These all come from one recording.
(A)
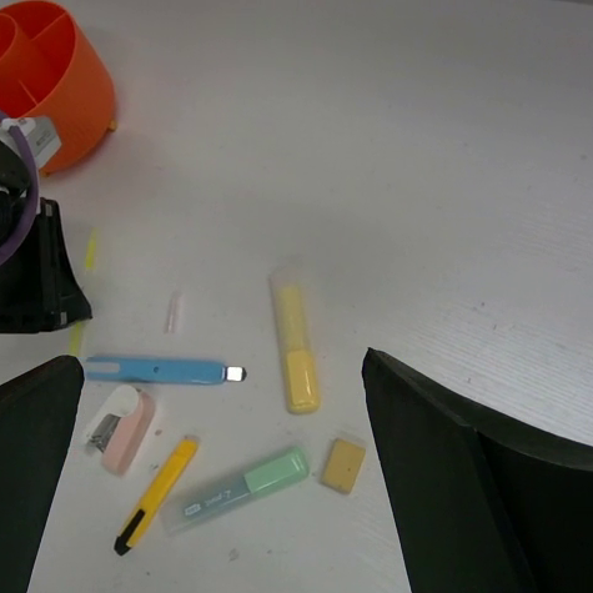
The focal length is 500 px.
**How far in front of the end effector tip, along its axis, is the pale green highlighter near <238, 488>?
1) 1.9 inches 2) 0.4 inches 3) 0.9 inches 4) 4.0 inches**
1) 1.9 inches

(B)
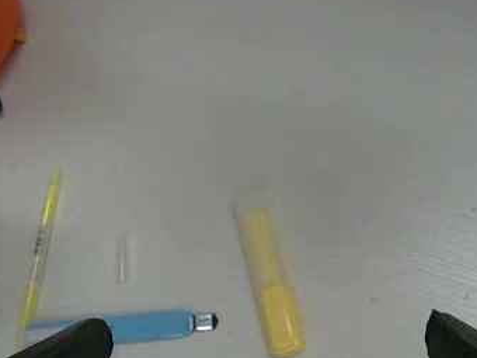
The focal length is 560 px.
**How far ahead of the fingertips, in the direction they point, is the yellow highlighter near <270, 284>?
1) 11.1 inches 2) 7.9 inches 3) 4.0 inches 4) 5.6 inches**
4) 5.6 inches

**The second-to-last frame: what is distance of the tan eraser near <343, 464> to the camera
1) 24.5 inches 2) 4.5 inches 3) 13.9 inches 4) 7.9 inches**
3) 13.9 inches

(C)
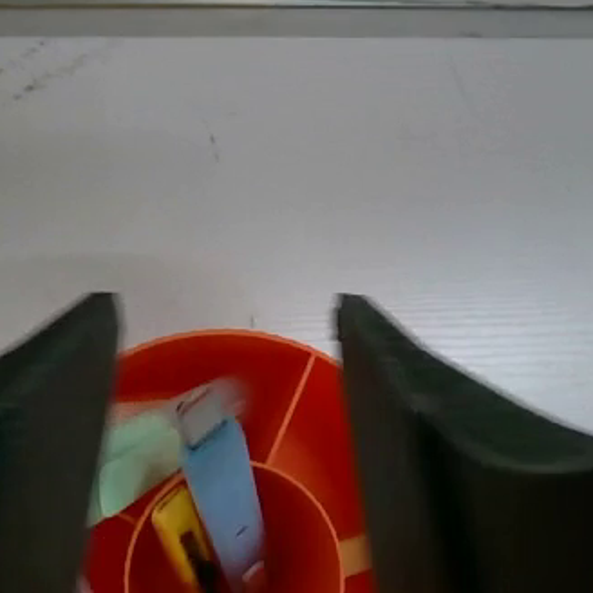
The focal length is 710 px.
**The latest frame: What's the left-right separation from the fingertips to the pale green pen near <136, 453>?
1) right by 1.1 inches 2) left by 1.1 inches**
2) left by 1.1 inches

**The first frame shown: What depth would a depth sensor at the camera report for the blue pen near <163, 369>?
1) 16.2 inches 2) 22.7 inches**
1) 16.2 inches

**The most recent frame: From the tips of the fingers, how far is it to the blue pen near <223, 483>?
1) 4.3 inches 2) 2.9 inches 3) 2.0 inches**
2) 2.9 inches

